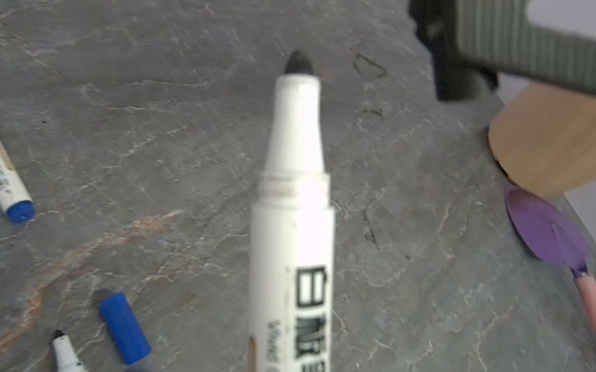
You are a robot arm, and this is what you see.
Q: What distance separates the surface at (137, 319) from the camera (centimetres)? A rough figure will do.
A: 23 centimetres
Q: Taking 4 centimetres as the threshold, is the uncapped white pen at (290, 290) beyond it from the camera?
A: yes
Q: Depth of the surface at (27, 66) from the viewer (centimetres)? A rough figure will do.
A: 27 centimetres
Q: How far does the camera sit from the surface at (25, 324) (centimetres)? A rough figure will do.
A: 20 centimetres
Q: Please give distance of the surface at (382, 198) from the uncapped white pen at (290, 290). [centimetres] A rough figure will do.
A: 33 centimetres
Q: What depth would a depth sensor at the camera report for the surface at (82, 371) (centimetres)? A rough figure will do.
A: 20 centimetres
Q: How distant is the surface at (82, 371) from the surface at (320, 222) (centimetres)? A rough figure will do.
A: 19 centimetres
